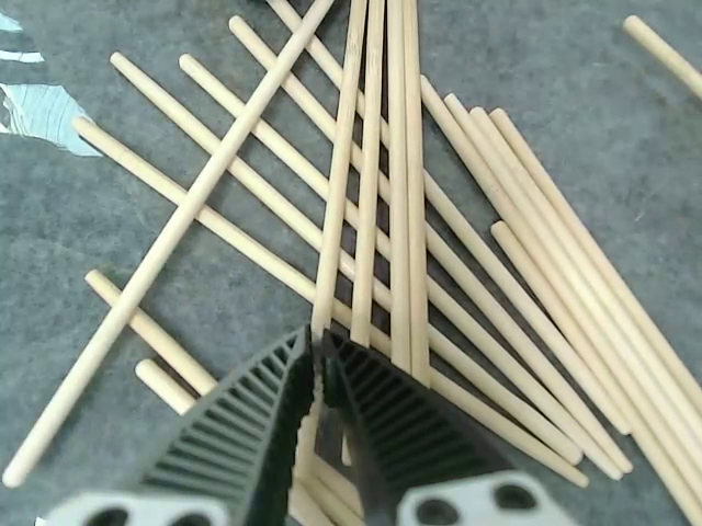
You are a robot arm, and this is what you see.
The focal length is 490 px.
ok so the surface at <354, 392> and the surface at <406, 322>, which one is further away from the camera in this shot
the surface at <406, 322>

Tell me the distance between the surface at <224, 339> and the surface at <289, 415>. Roughly is fine.
55 mm

Quick one: depth of the surface at <205, 63>? Roughly is fine.
168 mm

quick q: the surface at <289, 415> under 60 mm from the cam? Answer yes or no.
no

how far away is the surface at <301, 127> from the camera in this shot
Roughly is fine.
167 mm

How far does the surface at <137, 313> lie from the point of view of this shot? Roughly is fine.
143 mm

Q: distance between the surface at <137, 313> and the surface at <205, 63>? Roughly is fine.
87 mm

What distance is the surface at <224, 339> from the camera at? Roughly is fine.
147 mm

